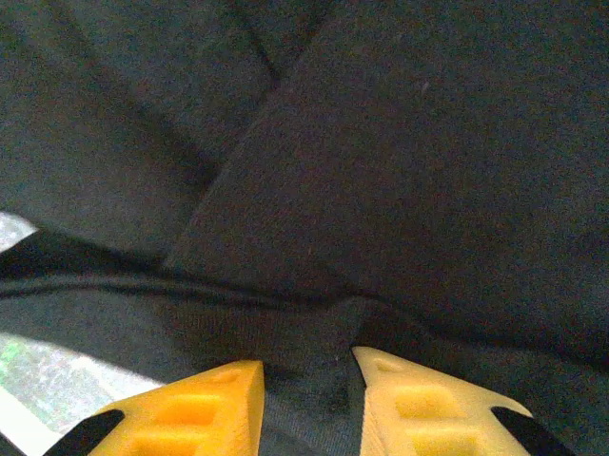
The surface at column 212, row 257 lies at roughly 9cm from the camera.
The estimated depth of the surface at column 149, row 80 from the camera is 8cm.
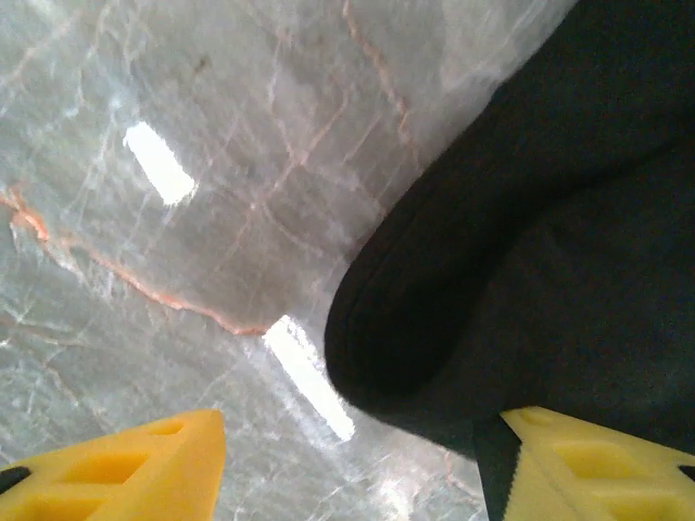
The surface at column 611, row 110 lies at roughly 8cm from the camera.
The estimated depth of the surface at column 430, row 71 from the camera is 8cm.
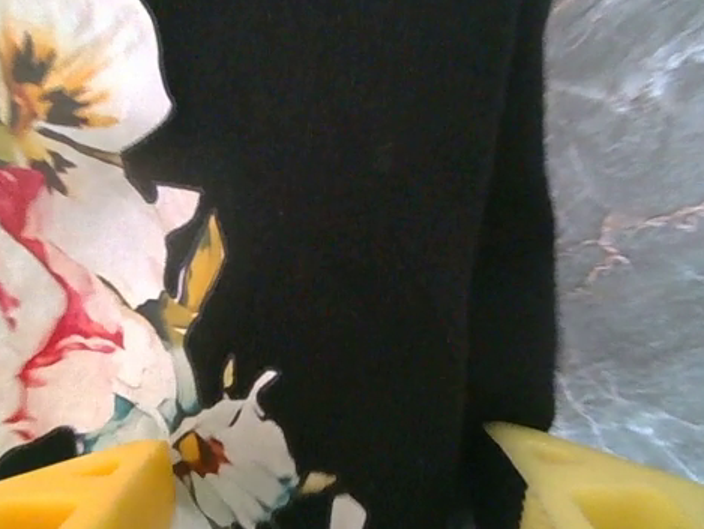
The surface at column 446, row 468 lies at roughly 9cm from the camera.
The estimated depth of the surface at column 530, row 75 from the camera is 11cm.
